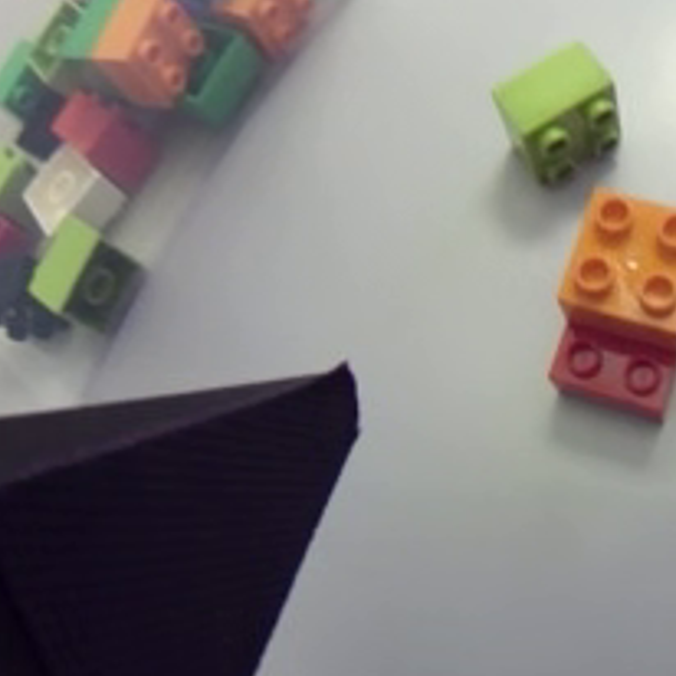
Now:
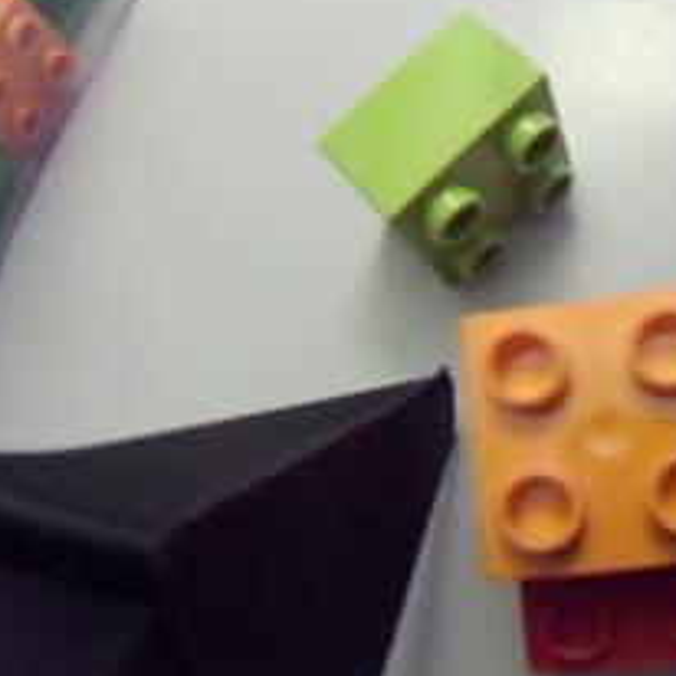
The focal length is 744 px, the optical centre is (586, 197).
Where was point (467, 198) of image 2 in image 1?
[562, 135]
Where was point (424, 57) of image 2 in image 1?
[555, 59]
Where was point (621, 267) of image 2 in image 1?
[637, 194]
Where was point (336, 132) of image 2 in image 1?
[501, 86]
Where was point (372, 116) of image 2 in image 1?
[522, 83]
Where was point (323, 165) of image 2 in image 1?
[487, 101]
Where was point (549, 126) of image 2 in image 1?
[611, 109]
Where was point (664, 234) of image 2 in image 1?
[665, 181]
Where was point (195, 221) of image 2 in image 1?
[392, 123]
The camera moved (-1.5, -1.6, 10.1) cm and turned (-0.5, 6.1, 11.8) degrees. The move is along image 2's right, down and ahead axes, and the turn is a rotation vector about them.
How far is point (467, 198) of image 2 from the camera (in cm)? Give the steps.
Same point in image 1: (562, 135)
Lens distortion: small
Without the rotation = (562, 135) rotated by (0.5, -6.1, -11.8) degrees = (470, 142)
Disparity in y = 142 - 198 = -56 px
Pixels from centre = 142 - 197 = -55 px
Depth = (focal length * move down - pixels from centre * move ahead) / disparity = (744 * (-1.6) - (-55) * 10.1) / (-56) = (-1190.4 - (-555.5)) / (-56) = -634.9 / (-56) = 11.3 cm
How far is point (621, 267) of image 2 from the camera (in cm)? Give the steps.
Same point in image 1: (637, 194)
Lens distortion: small
Without the rotation = (637, 194) rotated by (0.5, -6.1, -11.8) degrees = (556, 185)
Disparity in y = 185 - 267 = -82 px
Pixels from centre = 185 - 197 = -12 px
Depth = (focal length * move down - pixels from centre * move ahead) / disparity = (744 * (-1.6) - (-12) * 10.1) / (-82) = (-1190.4 - (-121.2)) / (-82) = -1069.2 / (-82) = 13.0 cm
